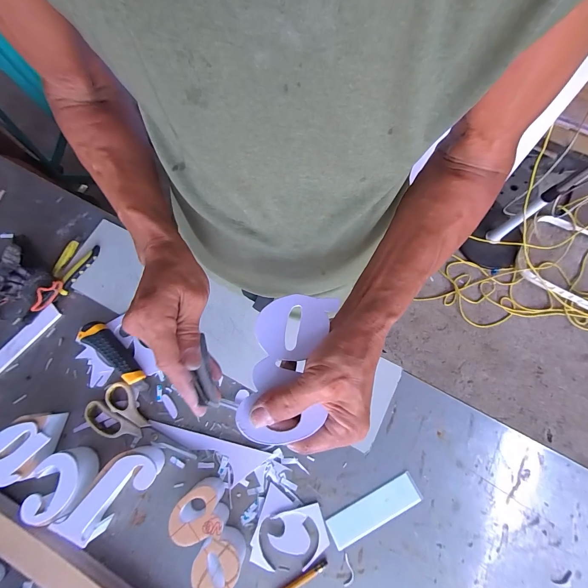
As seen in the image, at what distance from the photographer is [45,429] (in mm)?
434

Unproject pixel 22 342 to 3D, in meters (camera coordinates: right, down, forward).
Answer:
(-0.464, 0.083, 0.511)

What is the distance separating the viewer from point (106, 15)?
17.2cm

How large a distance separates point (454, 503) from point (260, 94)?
538 millimetres

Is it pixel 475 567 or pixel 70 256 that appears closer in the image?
pixel 475 567

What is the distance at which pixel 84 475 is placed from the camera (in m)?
0.43

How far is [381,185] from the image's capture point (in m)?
0.28

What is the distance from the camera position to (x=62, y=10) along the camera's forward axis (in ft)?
0.62

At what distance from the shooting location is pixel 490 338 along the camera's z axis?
3.995ft

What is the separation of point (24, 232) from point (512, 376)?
1566 mm

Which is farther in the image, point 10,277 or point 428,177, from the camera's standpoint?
point 10,277

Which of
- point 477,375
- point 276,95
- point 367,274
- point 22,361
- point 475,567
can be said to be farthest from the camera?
point 477,375

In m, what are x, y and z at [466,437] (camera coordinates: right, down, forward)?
(0.254, 0.211, 0.440)

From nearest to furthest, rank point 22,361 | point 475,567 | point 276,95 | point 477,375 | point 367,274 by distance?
point 276,95, point 367,274, point 475,567, point 22,361, point 477,375

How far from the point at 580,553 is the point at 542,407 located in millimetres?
956

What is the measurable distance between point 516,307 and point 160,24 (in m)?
1.47

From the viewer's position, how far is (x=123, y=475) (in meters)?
0.41

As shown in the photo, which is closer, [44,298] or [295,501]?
[295,501]

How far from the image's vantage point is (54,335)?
511 mm

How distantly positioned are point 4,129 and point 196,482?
1.60 metres

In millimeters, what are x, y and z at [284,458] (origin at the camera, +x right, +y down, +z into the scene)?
(-14, 242, 442)

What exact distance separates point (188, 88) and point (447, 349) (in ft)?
4.17

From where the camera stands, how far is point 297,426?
0.24 metres
